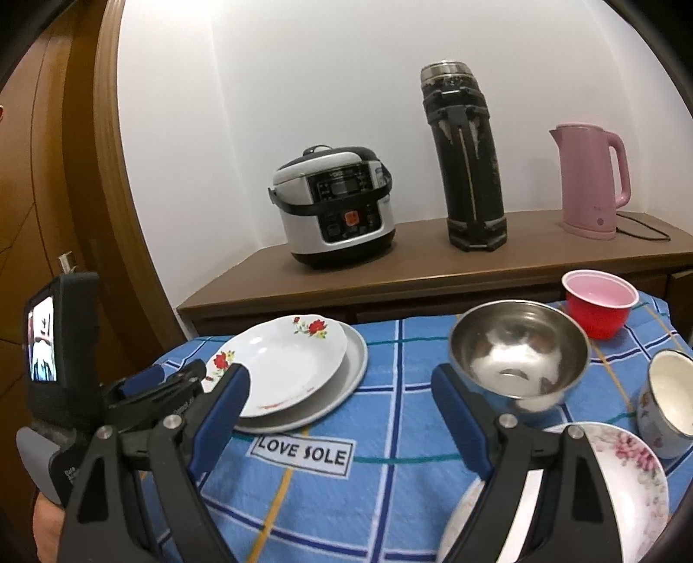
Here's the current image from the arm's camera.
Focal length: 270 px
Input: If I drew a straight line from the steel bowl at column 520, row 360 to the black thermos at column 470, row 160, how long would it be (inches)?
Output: Around 11.3 in, point to point.
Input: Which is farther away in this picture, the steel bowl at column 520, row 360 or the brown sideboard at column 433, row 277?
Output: The brown sideboard lies farther out.
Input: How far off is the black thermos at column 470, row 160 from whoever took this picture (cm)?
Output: The depth is 31.8 cm.
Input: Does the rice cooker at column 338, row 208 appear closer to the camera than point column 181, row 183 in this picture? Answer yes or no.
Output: yes
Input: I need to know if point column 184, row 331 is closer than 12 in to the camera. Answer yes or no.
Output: no
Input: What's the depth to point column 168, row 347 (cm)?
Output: 45.1 cm.
